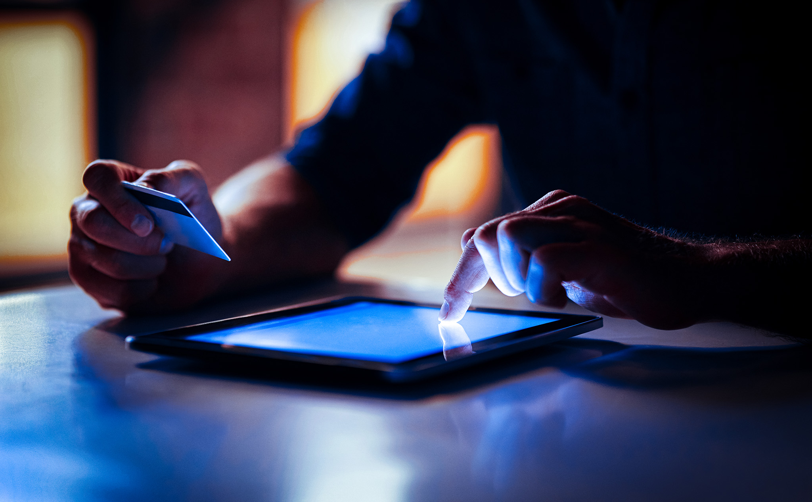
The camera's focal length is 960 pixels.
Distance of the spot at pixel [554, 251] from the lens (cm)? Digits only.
59.4

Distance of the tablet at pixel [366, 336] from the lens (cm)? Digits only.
58.4

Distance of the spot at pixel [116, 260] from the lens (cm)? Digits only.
77.5

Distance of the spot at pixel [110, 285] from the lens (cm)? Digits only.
77.5

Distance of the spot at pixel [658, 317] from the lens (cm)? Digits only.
63.0

